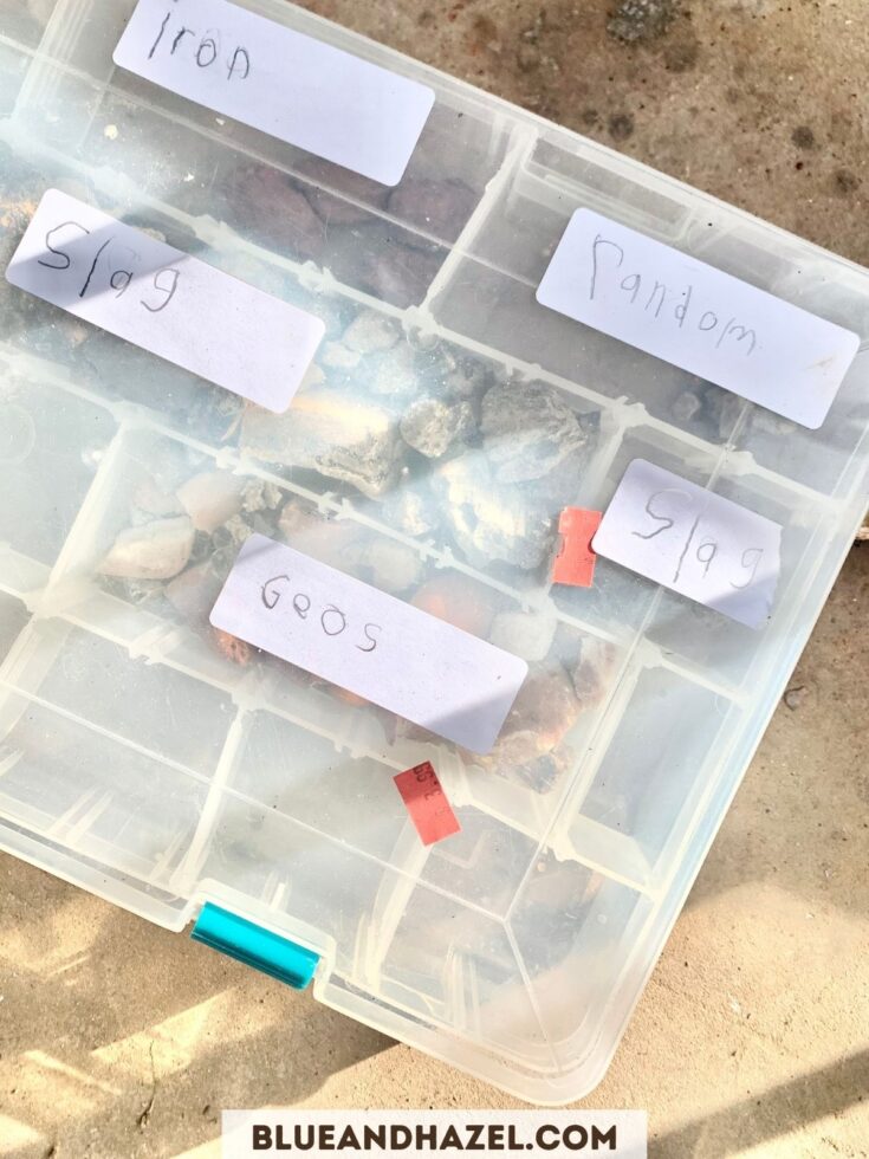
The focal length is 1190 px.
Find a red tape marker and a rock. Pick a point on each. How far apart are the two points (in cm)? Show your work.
Red tape marker: at (427, 803), depth ≈ 27.0 cm
Rock: at (329, 439), depth ≈ 26.5 cm
Gap across the image ≈ 8.5 cm
Depth gap = 27.0 - 26.5 = 0.5 cm
Total distance = √(gap across the image² + depth gap²) = √(8.5² + 0.5²) = 8.5 cm
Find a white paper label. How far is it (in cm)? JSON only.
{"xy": [368, 643], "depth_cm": 26.3}
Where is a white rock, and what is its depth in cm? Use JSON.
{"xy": [150, 550], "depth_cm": 26.7}
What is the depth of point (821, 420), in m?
0.264
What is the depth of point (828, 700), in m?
0.302
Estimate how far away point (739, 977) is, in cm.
30.5
